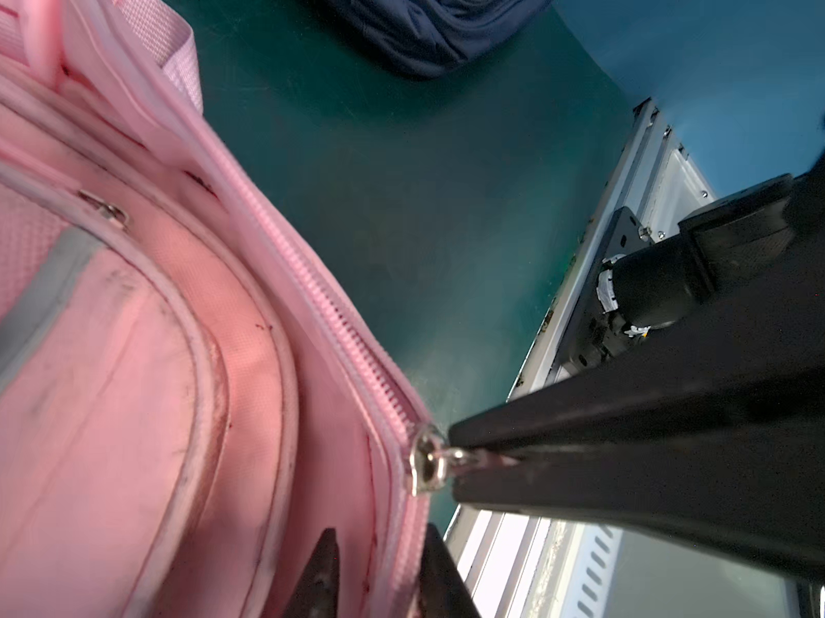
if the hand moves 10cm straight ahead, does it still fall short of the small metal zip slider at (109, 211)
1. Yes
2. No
2. No

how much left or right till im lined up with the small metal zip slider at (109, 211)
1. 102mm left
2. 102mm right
1. 102mm left

